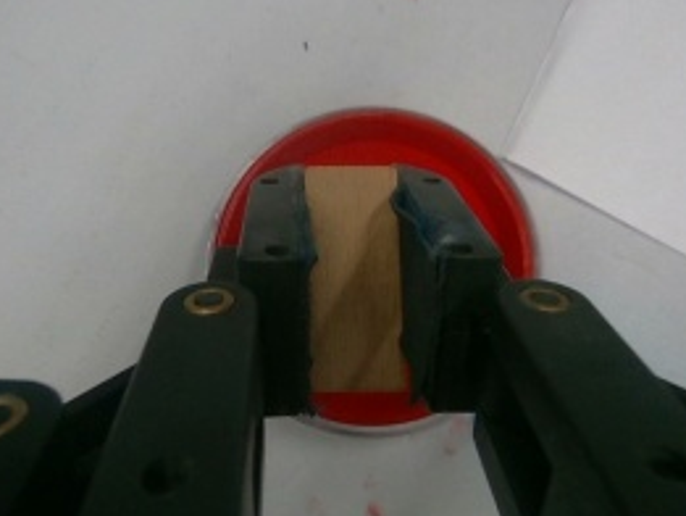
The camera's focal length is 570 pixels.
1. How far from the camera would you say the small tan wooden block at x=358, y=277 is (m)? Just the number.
0.100
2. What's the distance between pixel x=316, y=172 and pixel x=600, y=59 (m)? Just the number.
0.102
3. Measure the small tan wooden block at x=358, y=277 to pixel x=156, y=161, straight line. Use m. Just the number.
0.086
